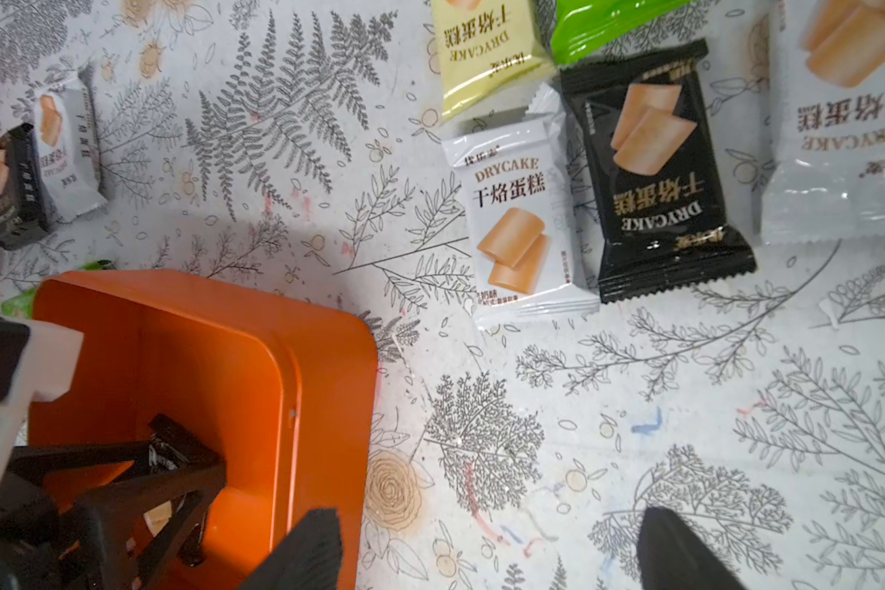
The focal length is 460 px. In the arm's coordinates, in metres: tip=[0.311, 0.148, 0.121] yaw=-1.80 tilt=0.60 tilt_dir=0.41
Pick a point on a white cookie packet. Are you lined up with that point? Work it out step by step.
White cookie packet: pixel (863, 176)
Going straight down, the gripper lands at: (586, 404)
Offset right in the picture ≈ 0.091 m
Offset up in the picture ≈ 0.082 m
Picture right, in the arm's axes = (cos(yaw), sin(yaw)) = (cos(-1.80), sin(-1.80)) = (-0.227, -0.974)
Picture up, in the arm's axes = (-sin(yaw), cos(yaw)) = (0.974, -0.227)
Move = offset right × picture right + offset up × picture up = 0.091 × (-0.227, -0.974) + 0.082 × (0.974, -0.227) = (0.059, -0.107) m
Target = tip + move = (0.311, 0.148) + (0.059, -0.107) = (0.370, 0.041) m
Distance to move = √(0.059² + (-0.107)²) = 0.122 m
Lined up (within 0.02 m)? 0.122 ≥ 0.02, so no
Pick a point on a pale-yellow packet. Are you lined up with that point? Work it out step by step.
Pale-yellow packet: pixel (492, 52)
Going straight down, the gripper lands at: (586, 404)
Offset right in the picture ≈ -0.036 m
Offset up in the picture ≈ 0.137 m
Picture right, in the arm's axes = (cos(yaw), sin(yaw)) = (cos(-1.80), sin(-1.80)) = (-0.227, -0.974)
Picture up, in the arm's axes = (-sin(yaw), cos(yaw)) = (0.974, -0.227)
Move = offset right × picture right + offset up × picture up = -0.036 × (-0.227, -0.974) + 0.137 × (0.974, -0.227) = (0.142, 0.004) m
Target = tip + move = (0.311, 0.148) + (0.142, 0.004) = (0.453, 0.152) m
Distance to move = √(0.142² + 0.004²) = 0.142 m
Lined up (within 0.02 m)? 0.142 ≥ 0.02, so no
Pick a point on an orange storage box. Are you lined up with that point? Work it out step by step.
Orange storage box: pixel (254, 365)
Going straight down, the gripper lands at: (586, 404)
Offset right in the picture ≈ -0.191 m
Offset up in the picture ≈ 0.001 m
Picture right, in the arm's axes = (cos(yaw), sin(yaw)) = (cos(-1.80), sin(-1.80)) = (-0.227, -0.974)
Picture up, in the arm's axes = (-sin(yaw), cos(yaw)) = (0.974, -0.227)
Move = offset right × picture right + offset up × picture up = -0.191 × (-0.227, -0.974) + 0.001 × (0.974, -0.227) = (0.044, 0.186) m
Target = tip + move = (0.311, 0.148) + (0.044, 0.186) = (0.355, 0.334) m
Distance to move = √(0.044² + 0.186²) = 0.191 m
Lined up (within 0.02 m)? 0.191 ≥ 0.02, so no
